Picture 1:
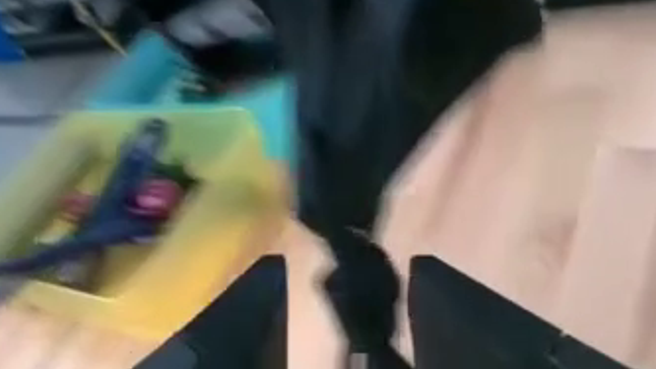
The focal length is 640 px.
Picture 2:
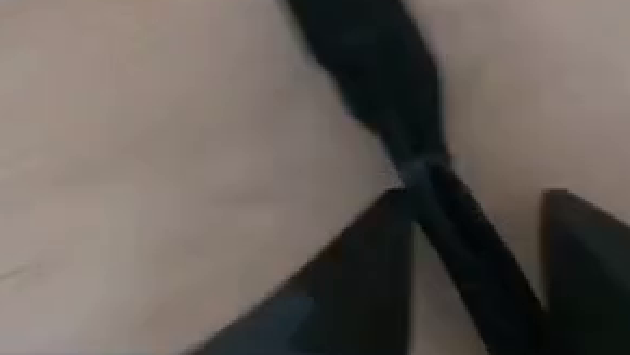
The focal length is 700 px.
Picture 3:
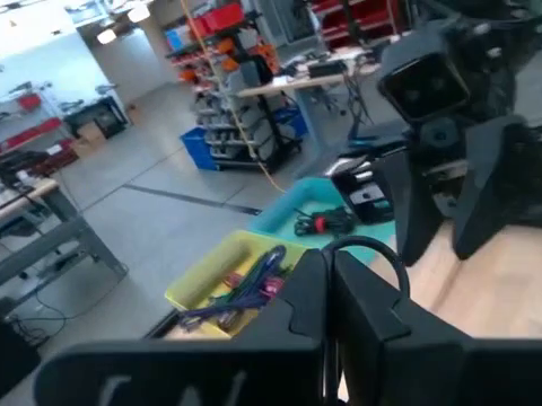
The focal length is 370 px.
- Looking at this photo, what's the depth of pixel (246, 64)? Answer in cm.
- ~280.8 cm.
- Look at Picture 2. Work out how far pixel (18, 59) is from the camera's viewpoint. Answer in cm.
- ~12.4 cm.
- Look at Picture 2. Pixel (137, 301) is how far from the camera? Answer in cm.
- ~12.5 cm.
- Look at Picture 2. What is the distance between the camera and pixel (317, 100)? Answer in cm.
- ~11.6 cm.
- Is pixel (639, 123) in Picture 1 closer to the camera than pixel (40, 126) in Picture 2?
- No.
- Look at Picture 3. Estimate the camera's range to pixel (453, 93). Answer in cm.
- ~21.8 cm.
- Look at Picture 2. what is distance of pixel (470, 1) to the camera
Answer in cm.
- ~11.0 cm.
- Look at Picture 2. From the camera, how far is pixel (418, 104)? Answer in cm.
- ~9.7 cm.
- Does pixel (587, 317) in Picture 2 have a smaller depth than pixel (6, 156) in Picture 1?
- Yes.
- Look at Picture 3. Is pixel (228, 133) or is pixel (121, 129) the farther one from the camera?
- Pixel (121, 129).
